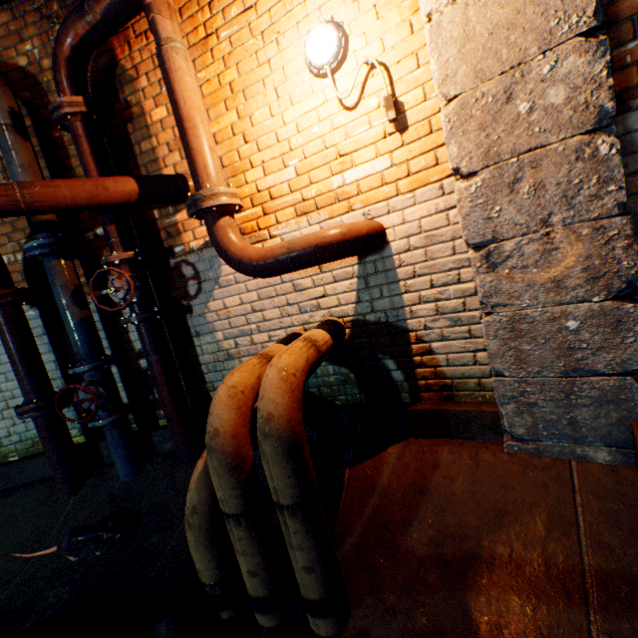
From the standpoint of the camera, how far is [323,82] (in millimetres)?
2137

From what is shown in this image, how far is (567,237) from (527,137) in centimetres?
52

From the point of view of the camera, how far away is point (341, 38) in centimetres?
197

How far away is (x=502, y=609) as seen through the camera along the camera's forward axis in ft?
4.62

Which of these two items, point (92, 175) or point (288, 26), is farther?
point (92, 175)

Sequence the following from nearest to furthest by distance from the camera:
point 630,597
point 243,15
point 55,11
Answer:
point 630,597, point 243,15, point 55,11

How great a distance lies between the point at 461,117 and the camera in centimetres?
165

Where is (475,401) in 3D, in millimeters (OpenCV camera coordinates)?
(1055, 556, 2156)

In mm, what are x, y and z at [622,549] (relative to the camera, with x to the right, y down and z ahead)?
(1351, 1027, 1420)

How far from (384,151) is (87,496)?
384cm

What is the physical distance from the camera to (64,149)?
288 cm

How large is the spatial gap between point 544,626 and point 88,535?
2905 mm

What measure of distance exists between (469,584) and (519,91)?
7.73 ft

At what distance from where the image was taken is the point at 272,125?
2.36m

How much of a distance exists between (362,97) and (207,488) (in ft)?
8.31

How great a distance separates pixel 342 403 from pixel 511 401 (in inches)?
48.9

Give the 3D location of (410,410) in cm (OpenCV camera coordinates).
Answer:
(66, 66, 229)

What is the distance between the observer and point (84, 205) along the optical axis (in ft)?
7.45

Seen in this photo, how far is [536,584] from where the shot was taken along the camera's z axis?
1.45 m

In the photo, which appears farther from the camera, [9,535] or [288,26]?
[9,535]

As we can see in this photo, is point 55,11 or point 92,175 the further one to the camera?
point 55,11

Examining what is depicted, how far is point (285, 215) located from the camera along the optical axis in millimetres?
2475

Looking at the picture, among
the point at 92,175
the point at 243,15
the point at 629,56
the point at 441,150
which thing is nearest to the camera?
the point at 629,56
